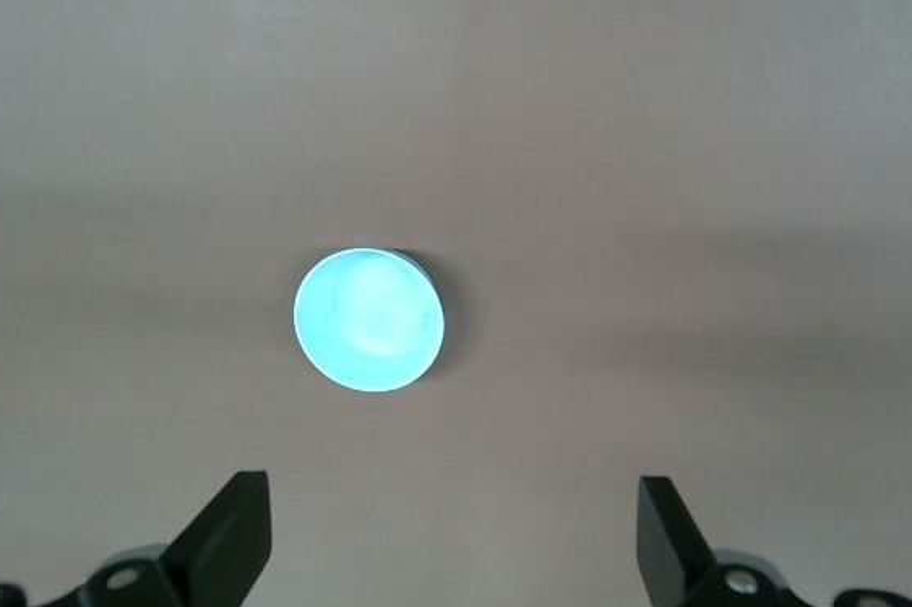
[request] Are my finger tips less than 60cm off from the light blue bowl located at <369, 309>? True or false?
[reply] true
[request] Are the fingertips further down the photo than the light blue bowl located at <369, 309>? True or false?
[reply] true
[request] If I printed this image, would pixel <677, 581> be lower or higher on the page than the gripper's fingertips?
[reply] lower
